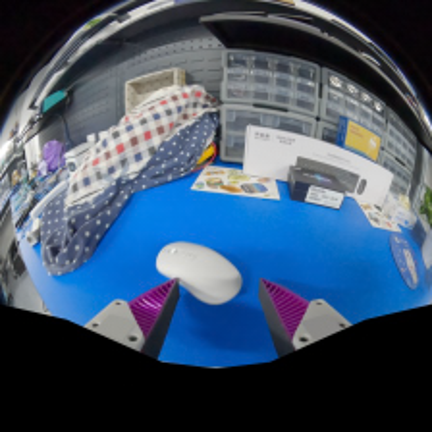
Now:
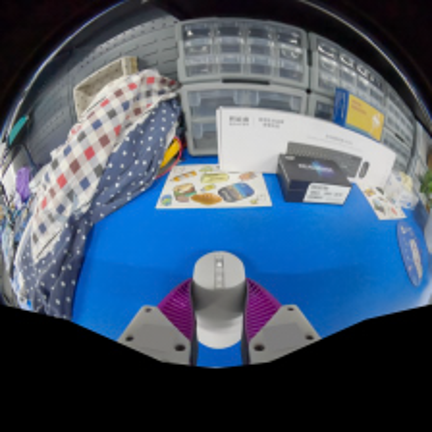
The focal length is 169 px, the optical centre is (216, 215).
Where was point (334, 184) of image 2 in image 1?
[330, 189]
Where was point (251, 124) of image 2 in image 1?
[271, 140]
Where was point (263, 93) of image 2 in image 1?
[282, 118]
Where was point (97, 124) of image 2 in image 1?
[156, 116]
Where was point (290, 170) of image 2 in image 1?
[296, 176]
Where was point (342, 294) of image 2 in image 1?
[332, 265]
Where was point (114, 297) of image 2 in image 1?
[145, 239]
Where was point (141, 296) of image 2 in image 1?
[171, 239]
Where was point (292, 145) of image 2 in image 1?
[300, 159]
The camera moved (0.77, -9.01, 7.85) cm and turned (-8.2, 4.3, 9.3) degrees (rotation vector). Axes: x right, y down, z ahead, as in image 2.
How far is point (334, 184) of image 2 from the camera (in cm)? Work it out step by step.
Match in image 1: (330, 189)
Lens distortion: too large to triangulate
Depth by eye ≈ 24.7 cm
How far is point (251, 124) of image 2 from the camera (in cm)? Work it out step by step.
Match in image 1: (271, 140)
Lens distortion: too large to triangulate
Depth by eye ≈ 27.9 cm
